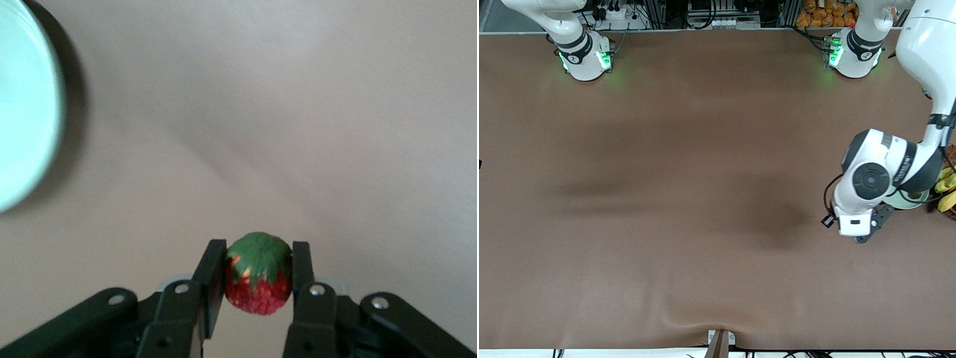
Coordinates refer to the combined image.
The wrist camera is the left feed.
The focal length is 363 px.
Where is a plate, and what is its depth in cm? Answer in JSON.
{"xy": [12, 97], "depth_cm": 29.5}
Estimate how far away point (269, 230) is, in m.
0.275
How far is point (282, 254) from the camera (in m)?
0.147
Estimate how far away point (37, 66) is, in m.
0.287
